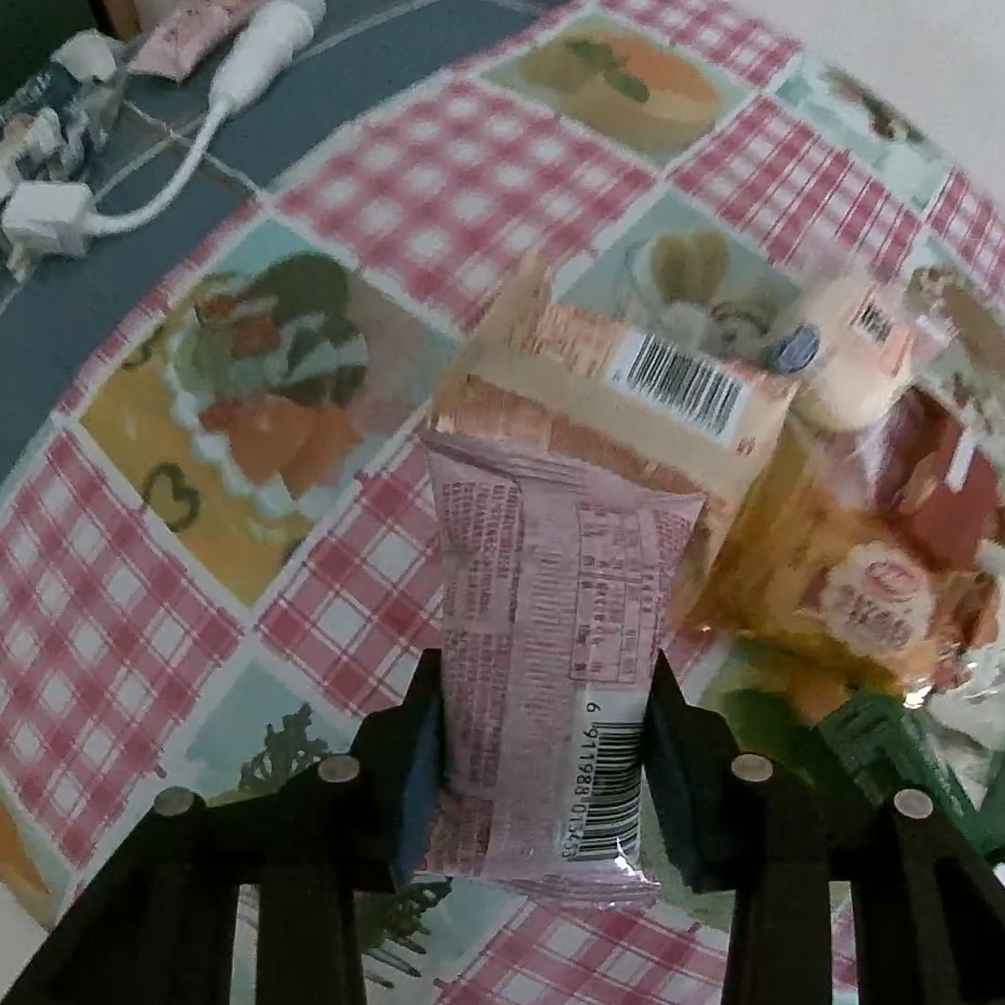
Which of the image's two halves, right or left, should you print if you want the barcode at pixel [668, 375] out of the print?
Answer: left
With y measured downward from the top of the image, whose center has the lower y number, the pink snack packet at pixel [557, 555] or the barcode?
Answer: the barcode
